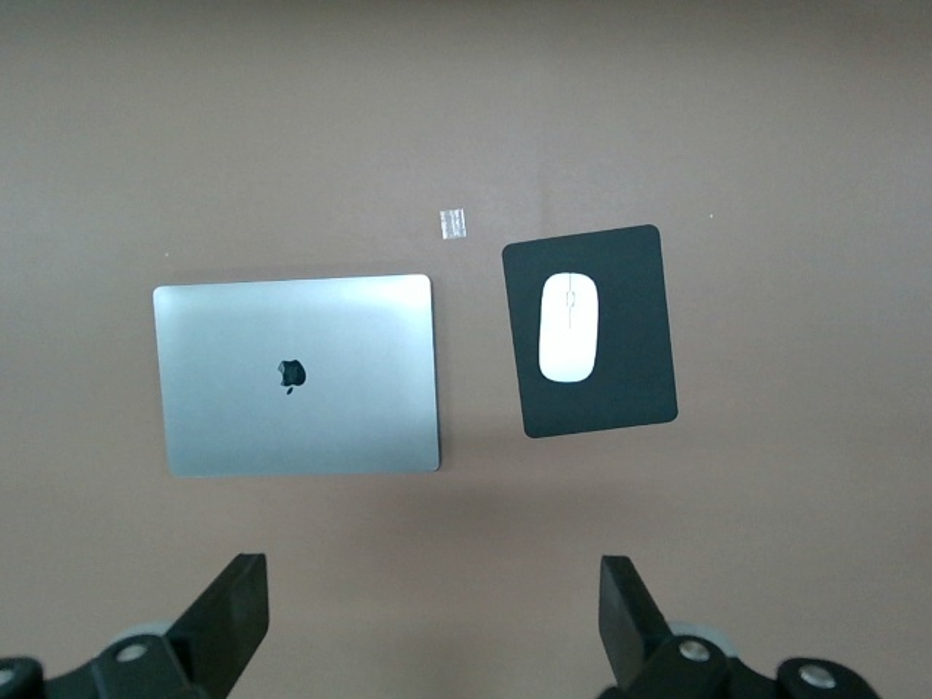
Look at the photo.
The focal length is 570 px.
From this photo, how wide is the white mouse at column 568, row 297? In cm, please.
6.1 cm
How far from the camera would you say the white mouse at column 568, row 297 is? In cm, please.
58.9 cm
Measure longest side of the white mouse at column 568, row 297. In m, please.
0.114 m
